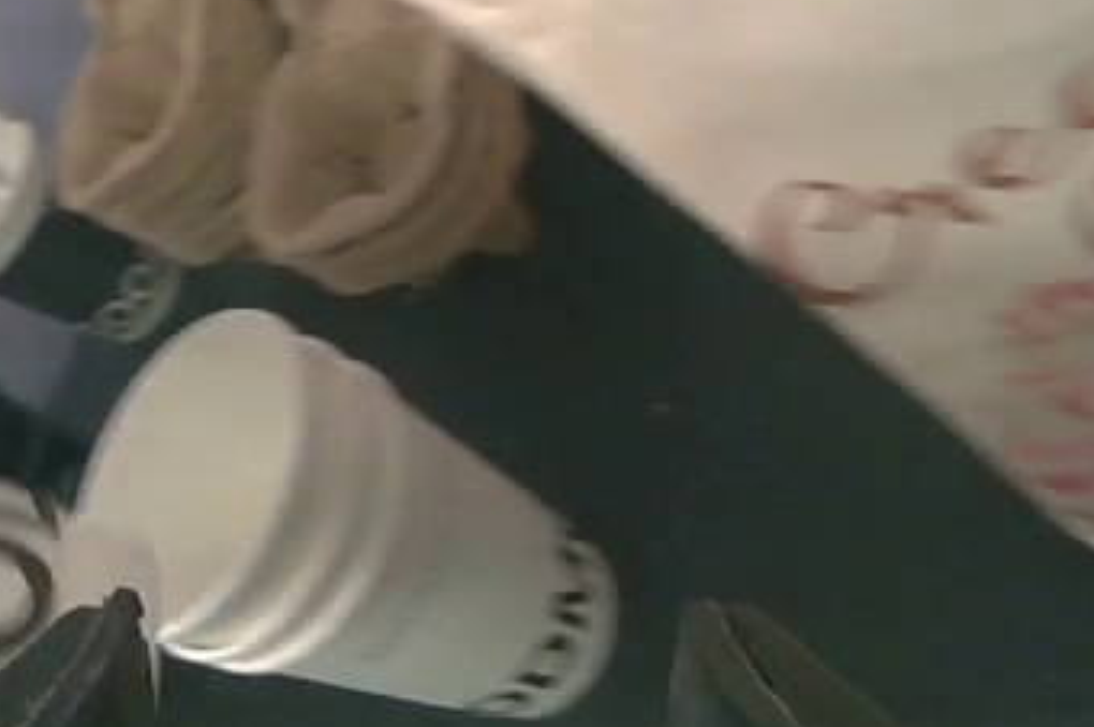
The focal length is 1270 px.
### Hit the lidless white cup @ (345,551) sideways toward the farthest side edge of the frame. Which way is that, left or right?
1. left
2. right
2

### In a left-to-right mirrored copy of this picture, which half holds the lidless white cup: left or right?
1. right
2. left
1

